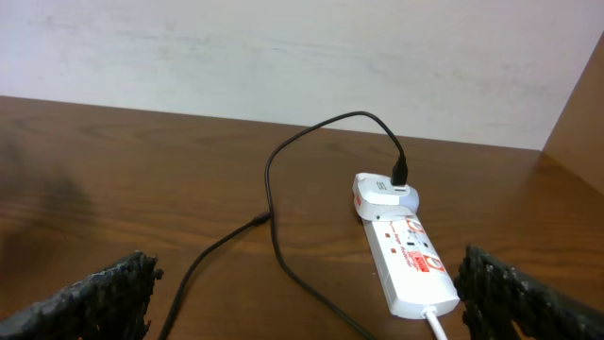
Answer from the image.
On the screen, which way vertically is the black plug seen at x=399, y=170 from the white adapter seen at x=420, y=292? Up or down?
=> up
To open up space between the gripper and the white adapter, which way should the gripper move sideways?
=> left
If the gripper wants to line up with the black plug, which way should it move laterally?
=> right
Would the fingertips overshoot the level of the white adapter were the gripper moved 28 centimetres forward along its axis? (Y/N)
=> Y
